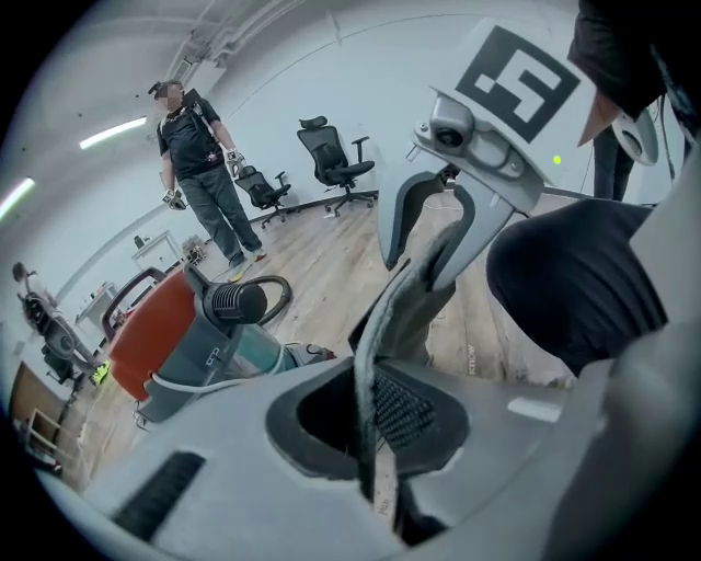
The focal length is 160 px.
**I want to know how far the spot at 496,331 is from the camera. (in mm)**
roughly 392 millimetres

**Find the depth of the spot at 348,277. (in mm)**
roughly 815 millimetres

**Looking from the camera, how much further away is the spot at 272,235 than the spot at 345,168? (in mm)**
roughly 340 millimetres

**Find the distance between the spot at 427,162 and the camera. (in mm)**
roughly 100 millimetres

